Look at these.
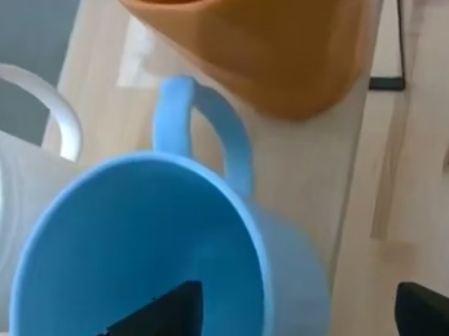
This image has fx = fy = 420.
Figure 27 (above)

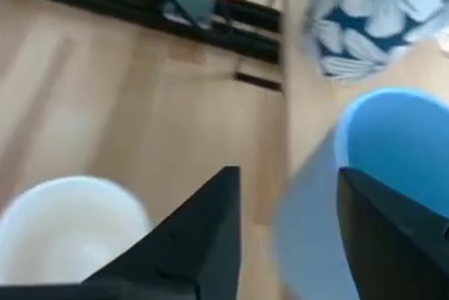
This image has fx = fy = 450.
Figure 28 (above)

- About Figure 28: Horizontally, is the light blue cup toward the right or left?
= right
